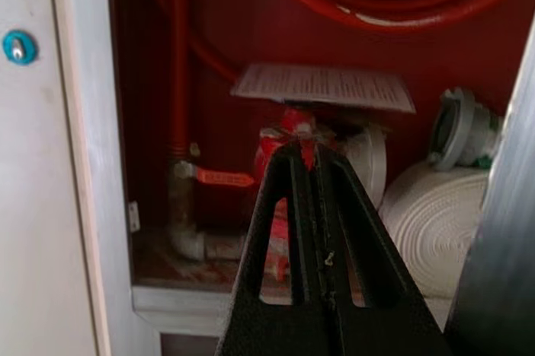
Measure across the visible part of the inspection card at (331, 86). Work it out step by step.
Real size ≈ 19.7 cm
Endpoints: (239, 78), (409, 93)
Size in the image = √((409 − 239)² + (93 − 78)²) = 171 px
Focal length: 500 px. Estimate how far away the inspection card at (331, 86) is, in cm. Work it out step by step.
Distance = focal length × real size / size in the image = 500 × 19.7 / 171 = 57.6 cm
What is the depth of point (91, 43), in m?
0.501
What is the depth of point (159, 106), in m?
0.651
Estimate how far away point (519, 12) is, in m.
0.619
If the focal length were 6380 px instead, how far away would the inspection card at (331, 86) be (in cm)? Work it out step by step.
Distance = focal length × real size / size in the image = 6380 × 19.7 / 171 = 735.0 cm
